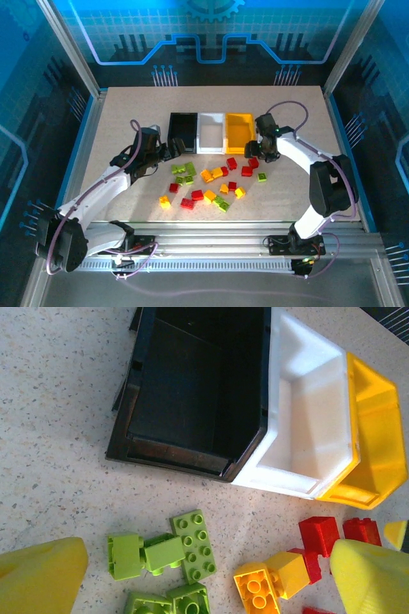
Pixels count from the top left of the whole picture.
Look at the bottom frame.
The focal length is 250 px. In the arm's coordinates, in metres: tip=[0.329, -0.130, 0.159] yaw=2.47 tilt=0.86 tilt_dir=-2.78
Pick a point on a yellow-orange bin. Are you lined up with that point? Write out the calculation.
Yellow-orange bin: pixel (377, 434)
Going straight down, the gripper lands at: (132, 535)
Error right in the image ≈ 0.335 m
Error up in the image ≈ 0.132 m
Image right, in the arm's axes = (cos(yaw), sin(yaw)) = (cos(2.47), sin(2.47)) = (-0.783, 0.622)
Image up, in the arm's axes = (-sin(yaw), cos(yaw)) = (-0.622, -0.783)
Move = error right × image right + error up × image up = 0.335 × (-0.783, 0.622) + 0.132 × (-0.622, -0.783) = (-0.344, 0.105) m
Target = tip + move = (0.329, -0.130) + (-0.344, 0.105) = (-0.015, -0.025) m
Length of the move = √((-0.344)² + 0.105²) = 0.360 m
Lined up (within 0.02 m)? 0.360 ≥ 0.02, so no
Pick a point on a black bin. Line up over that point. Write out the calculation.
Black bin: pixel (178, 384)
Going straight down, the gripper lands at: (132, 535)
Error right in the image ≈ 0.045 m
Error up in the image ≈ 0.153 m
Image right, in the arm's axes = (cos(yaw), sin(yaw)) = (cos(2.47), sin(2.47)) = (-0.783, 0.622)
Image up, in the arm's axes = (-sin(yaw), cos(yaw)) = (-0.622, -0.783)
Move = error right × image right + error up × image up = 0.045 × (-0.783, 0.622) + 0.153 × (-0.622, -0.783) = (-0.130, -0.092) m
Target = tip + move = (0.329, -0.130) + (-0.130, -0.092) = (0.199, -0.222) m
Length of the move = √((-0.130)² + (-0.092)²) = 0.159 m
Lined up to begin with (within 0.02 m)? 0.159 ≥ 0.02, so no
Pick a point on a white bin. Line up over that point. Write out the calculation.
White bin: pixel (313, 415)
Going straight down, the gripper lands at: (132, 535)
Error right in the image ≈ 0.215 m
Error up in the image ≈ 0.142 m
Image right, in the arm's axes = (cos(yaw), sin(yaw)) = (cos(2.47), sin(2.47)) = (-0.783, 0.622)
Image up, in the arm's axes = (-sin(yaw), cos(yaw)) = (-0.622, -0.783)
Move = error right × image right + error up × image up = 0.215 × (-0.783, 0.622) + 0.142 × (-0.622, -0.783) = (-0.257, 0.023) m
Target = tip + move = (0.329, -0.130) + (-0.257, 0.023) = (0.072, -0.107) m
Length of the move = √((-0.257)² + 0.023²) = 0.258 m
Lined up to begin with (within 0.02 m)? 0.258 ≥ 0.02, so no
